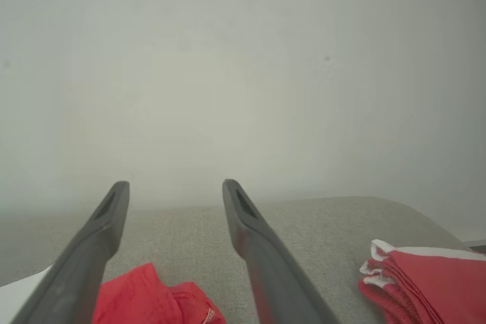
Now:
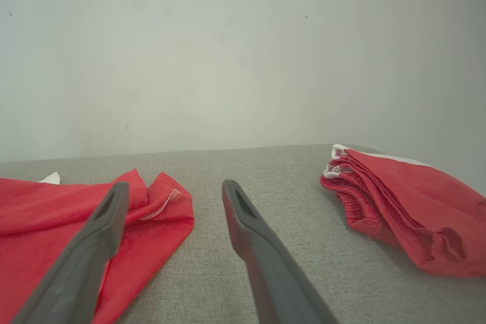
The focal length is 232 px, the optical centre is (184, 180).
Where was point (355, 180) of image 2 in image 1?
[404, 301]
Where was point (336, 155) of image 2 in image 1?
[377, 254]
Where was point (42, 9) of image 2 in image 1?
[44, 66]
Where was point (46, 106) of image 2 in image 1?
[52, 159]
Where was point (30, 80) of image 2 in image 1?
[35, 136]
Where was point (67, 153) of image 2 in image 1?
[75, 204]
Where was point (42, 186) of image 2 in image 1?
hidden
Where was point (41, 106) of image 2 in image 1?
[47, 160]
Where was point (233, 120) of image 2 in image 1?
[248, 168]
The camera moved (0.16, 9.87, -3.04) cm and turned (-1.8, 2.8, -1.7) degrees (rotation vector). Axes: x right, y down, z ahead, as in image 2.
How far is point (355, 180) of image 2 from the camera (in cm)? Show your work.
Match in image 1: (404, 301)
Lens distortion: too large to triangulate
Depth by eye ~ 22.5 cm
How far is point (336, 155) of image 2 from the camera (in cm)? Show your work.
Match in image 1: (377, 254)
Lens distortion: too large to triangulate
Depth by eye ~ 26.2 cm
